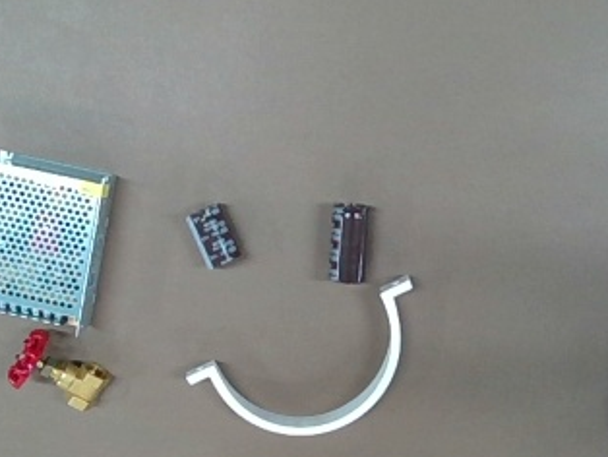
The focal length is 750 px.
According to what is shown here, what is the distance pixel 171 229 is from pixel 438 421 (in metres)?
0.277

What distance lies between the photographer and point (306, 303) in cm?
62.3

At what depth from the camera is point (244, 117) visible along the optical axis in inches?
23.92

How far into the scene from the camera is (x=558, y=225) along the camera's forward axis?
0.612m

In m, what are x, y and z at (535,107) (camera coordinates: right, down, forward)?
(0.182, -0.095, 0.603)

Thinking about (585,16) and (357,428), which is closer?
(585,16)

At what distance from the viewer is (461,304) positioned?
2.037ft

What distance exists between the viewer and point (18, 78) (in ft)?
1.992

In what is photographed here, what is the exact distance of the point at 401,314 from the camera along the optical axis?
62.2 centimetres

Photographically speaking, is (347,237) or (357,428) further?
(357,428)

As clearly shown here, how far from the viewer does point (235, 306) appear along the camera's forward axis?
624 mm

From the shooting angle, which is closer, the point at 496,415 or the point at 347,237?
the point at 347,237

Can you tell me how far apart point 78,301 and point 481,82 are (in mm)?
362

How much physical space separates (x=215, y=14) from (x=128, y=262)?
8.33 inches

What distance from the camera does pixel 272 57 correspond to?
0.602 meters

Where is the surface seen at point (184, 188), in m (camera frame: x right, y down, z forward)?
(-0.097, -0.032, 0.614)

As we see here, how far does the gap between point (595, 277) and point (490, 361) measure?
0.109 m

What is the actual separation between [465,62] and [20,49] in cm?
35.4

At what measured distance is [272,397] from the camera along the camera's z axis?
24.89 inches

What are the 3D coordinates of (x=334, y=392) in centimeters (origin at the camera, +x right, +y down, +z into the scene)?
(2.5, 13.9, 63.0)

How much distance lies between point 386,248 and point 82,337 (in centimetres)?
26.7
